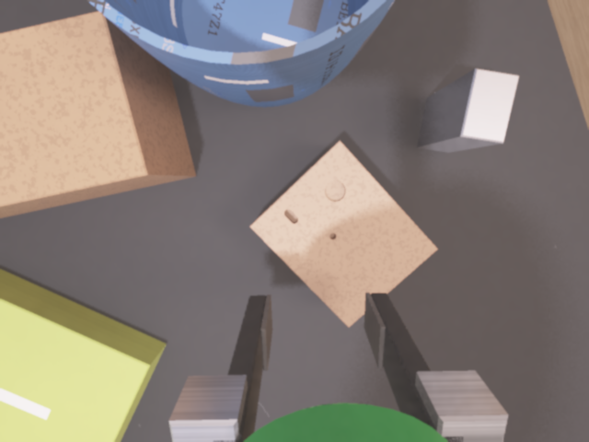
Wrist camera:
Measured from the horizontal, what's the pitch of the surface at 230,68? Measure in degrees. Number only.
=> 90
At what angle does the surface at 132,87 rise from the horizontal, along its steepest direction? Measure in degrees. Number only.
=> 90
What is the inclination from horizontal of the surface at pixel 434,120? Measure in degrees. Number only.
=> 90
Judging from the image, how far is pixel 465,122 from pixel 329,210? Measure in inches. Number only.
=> 3.4
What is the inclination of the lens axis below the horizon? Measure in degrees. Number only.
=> 82
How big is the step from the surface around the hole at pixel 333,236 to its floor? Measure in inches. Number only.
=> 0.3
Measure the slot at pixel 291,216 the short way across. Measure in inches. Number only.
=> 0.2
